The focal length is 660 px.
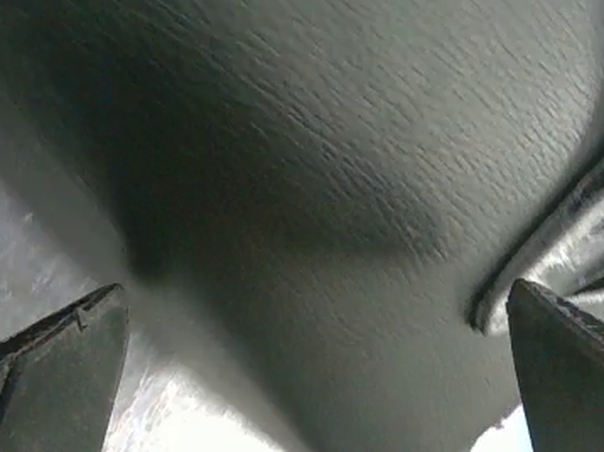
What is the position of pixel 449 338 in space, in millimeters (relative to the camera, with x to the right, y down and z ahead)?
(40, 31, 179)

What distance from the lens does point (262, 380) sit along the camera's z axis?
0.17 metres

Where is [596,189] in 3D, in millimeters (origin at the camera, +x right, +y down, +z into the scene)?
(73, -9, 162)

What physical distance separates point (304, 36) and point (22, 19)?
1.88 inches

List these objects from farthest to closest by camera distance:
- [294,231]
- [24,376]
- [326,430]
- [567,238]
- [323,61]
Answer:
[326,430]
[567,238]
[294,231]
[323,61]
[24,376]

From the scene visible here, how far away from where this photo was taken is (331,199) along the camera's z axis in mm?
141

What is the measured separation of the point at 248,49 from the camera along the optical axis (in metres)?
0.12

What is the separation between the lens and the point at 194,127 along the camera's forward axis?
0.409 feet

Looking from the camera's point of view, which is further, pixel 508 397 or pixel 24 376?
pixel 508 397

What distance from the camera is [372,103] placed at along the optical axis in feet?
0.43

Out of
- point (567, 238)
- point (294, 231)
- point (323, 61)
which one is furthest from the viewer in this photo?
point (567, 238)

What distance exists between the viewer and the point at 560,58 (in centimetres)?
13.9

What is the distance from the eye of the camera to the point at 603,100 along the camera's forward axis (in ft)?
0.50

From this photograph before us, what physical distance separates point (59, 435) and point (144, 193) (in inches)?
1.90

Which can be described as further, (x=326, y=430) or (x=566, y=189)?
(x=326, y=430)

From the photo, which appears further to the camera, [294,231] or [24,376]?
[294,231]

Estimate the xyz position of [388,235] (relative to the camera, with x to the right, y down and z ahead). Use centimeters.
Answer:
(2.0, 0.2, 15.1)

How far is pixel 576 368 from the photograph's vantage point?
0.11m

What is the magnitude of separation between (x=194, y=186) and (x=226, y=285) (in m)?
0.03

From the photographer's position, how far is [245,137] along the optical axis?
0.419ft

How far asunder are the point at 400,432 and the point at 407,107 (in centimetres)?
10.7

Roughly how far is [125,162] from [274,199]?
0.03m

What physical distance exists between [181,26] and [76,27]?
0.02 metres
